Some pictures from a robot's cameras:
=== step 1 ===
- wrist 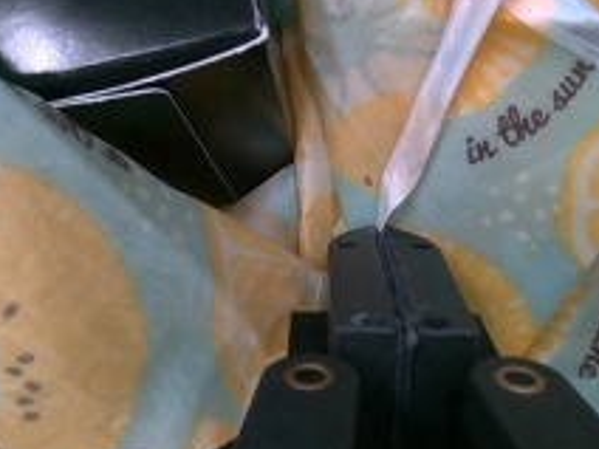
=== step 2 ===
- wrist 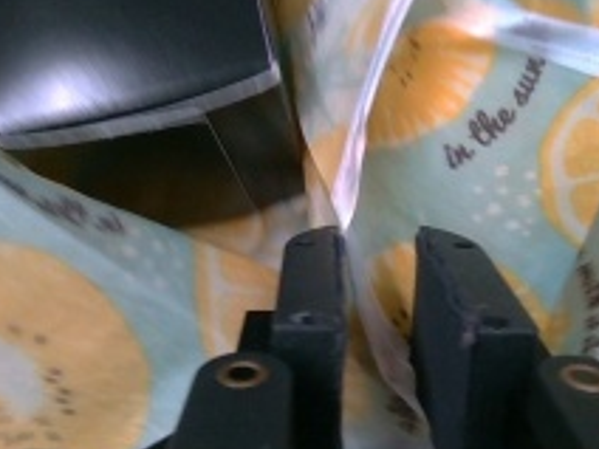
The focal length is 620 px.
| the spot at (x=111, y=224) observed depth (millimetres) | 119 |
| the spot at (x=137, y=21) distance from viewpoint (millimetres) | 103 |
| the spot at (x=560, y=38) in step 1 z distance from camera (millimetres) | 78 |
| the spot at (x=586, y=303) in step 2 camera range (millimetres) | 119 |
